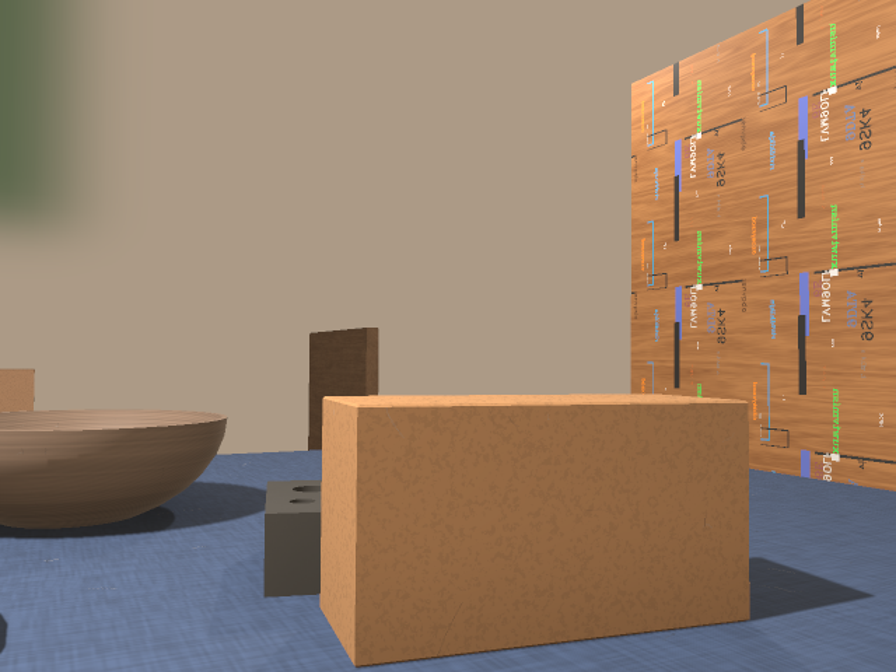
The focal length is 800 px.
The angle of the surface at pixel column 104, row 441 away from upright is 8°.
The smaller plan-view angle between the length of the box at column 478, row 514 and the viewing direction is 71°.
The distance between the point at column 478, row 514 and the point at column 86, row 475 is 0.23 m.
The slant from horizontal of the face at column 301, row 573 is 90°.
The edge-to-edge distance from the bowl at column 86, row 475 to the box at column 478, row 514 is 0.15 m.
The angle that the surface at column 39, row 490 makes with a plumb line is 36°.
